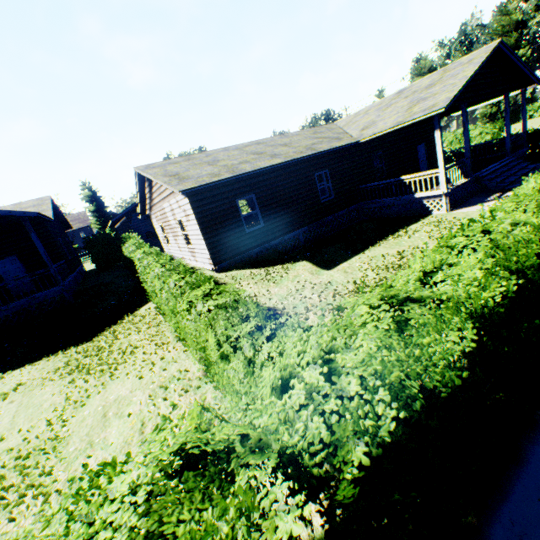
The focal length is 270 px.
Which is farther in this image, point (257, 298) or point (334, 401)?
point (257, 298)

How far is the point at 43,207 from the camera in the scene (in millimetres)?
17828

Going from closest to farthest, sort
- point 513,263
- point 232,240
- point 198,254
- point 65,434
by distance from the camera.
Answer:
point 513,263 < point 65,434 < point 232,240 < point 198,254

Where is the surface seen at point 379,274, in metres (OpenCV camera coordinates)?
(3.52, 0.15, 8.70)

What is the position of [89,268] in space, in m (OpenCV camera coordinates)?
(-18.13, -0.13, 27.17)

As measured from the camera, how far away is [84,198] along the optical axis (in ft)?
148

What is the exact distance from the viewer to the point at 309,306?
8102 mm

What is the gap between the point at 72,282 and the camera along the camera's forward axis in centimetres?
1645

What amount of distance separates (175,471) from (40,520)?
0.97 metres

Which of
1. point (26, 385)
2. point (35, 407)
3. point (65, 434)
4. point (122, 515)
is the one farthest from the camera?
point (26, 385)

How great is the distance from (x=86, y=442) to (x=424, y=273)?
6988 millimetres

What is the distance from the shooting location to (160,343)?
8258 millimetres

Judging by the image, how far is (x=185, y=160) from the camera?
14727 mm

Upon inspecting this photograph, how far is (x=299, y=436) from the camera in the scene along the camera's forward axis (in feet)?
6.58

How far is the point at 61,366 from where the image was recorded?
324 inches

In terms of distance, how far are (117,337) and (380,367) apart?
9.20 m

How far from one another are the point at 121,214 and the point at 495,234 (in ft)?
81.2

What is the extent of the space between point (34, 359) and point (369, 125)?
732 inches

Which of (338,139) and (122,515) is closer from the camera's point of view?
(122,515)

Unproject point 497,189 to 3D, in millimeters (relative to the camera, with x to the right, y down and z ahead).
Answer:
(11251, -3987, 13359)

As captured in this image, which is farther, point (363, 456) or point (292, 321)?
point (292, 321)

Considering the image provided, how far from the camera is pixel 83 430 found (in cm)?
575

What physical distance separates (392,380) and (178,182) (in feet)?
35.3
